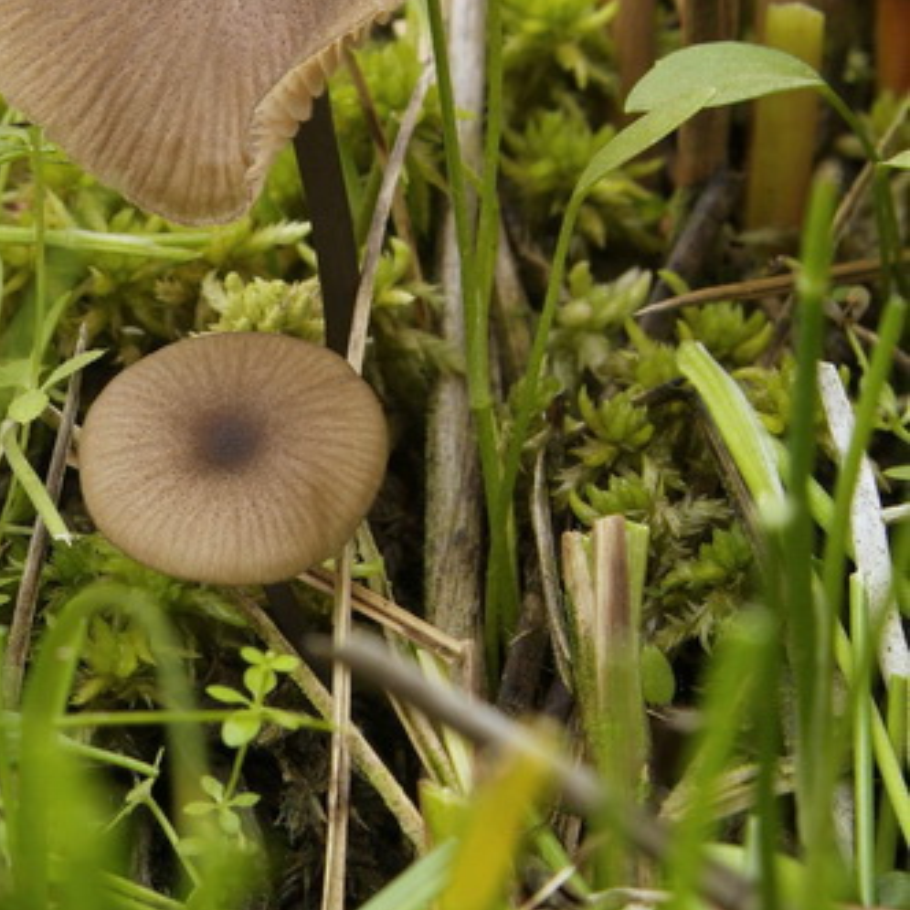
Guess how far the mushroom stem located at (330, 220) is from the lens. 16.2 cm.
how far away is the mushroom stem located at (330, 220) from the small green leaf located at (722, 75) 2.7 cm.
